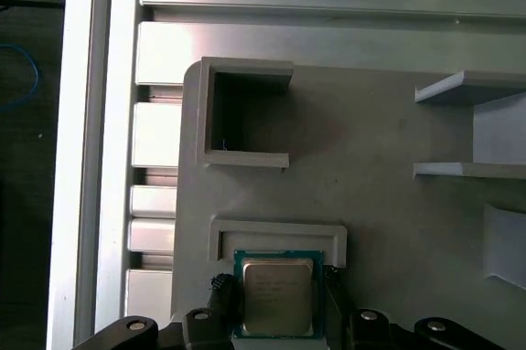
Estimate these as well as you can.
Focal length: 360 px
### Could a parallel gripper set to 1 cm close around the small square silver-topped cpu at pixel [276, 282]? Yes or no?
no

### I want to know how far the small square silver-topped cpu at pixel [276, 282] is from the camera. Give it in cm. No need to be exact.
15 cm

